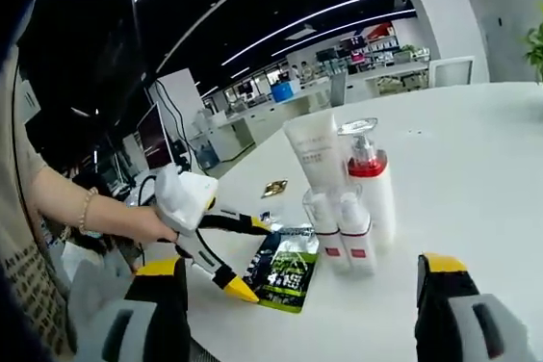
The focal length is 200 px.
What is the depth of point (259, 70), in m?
5.272
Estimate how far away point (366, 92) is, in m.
2.174
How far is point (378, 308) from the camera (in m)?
0.169
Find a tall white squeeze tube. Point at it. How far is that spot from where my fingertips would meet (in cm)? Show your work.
Where the fingertips would meet: at (317, 252), depth ~ 12.8 cm
Tall white squeeze tube: at (310, 132), depth ~ 20.9 cm
Ahead = object depth - fingertip depth = 20.9 - 12.8 = 8.1 cm
Right of the fingertips ~ -0.1 cm
Down from the fingertips ~ -9.5 cm
Straight-line distance = sqrt(ahead**2 + right**2 + down**2) = sqrt(8.1**2 + (-0.1)**2 + (-9.5)**2) = 12.5 cm
